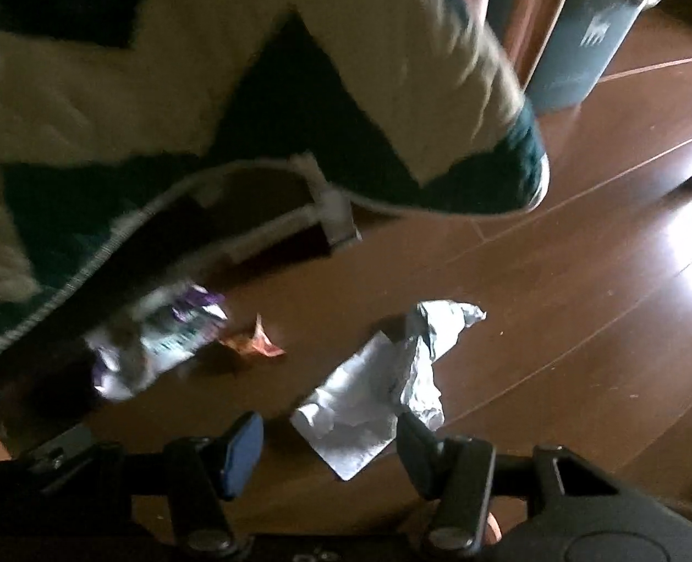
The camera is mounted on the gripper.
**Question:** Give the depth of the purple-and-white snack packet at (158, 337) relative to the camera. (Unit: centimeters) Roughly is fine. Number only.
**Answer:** 38

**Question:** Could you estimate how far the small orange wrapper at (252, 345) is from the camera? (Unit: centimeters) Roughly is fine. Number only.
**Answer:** 37

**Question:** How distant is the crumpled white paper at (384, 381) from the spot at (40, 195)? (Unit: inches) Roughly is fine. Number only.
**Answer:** 13

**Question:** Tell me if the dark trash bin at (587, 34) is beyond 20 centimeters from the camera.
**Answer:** yep

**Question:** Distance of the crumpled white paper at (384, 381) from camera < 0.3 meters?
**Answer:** nope

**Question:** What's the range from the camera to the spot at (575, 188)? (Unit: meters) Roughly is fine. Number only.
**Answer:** 0.42

